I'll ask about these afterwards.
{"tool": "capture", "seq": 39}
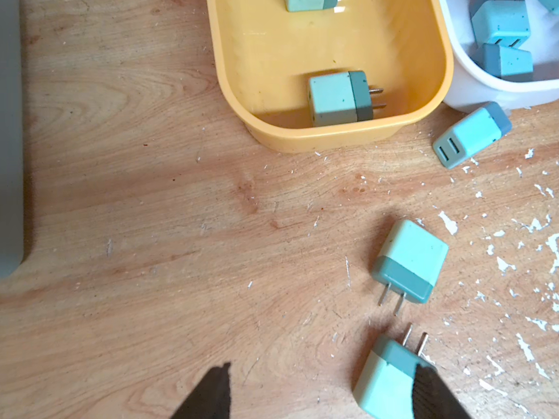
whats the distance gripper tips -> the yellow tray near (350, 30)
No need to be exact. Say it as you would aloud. eleven inches
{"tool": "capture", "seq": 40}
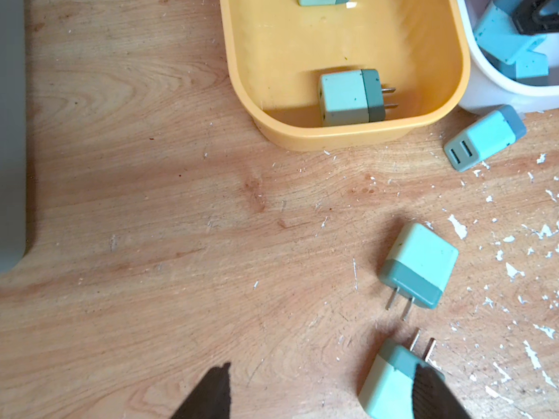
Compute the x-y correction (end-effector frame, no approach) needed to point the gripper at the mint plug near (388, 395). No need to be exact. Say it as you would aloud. two inches to the right, then five inches down
